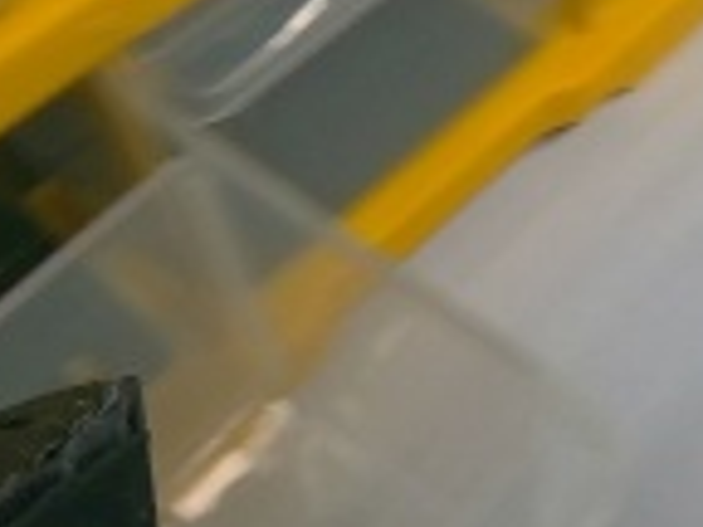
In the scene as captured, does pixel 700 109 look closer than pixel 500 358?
No

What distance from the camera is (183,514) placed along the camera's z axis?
0.245 m

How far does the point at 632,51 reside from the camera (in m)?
0.282

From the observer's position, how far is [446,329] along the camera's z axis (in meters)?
0.144

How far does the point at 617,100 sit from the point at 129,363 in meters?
0.171

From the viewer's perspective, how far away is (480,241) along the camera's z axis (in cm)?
27.7

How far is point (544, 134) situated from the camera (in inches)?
11.00

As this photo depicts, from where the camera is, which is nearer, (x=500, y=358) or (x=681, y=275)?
(x=500, y=358)

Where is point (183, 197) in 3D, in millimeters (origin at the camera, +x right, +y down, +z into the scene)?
(-24, -10, 170)

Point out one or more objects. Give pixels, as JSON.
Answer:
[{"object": "clear drawer", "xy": [285, 495]}]

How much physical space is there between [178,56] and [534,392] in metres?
0.080

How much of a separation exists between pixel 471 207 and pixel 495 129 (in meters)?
0.025

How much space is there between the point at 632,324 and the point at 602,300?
1.0 centimetres

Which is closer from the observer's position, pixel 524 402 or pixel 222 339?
pixel 524 402

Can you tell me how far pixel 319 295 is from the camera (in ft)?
0.580

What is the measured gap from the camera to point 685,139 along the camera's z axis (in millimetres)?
288

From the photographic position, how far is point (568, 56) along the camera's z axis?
0.907 feet

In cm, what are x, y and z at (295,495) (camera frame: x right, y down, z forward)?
(-1.2, 5.3, 24.5)
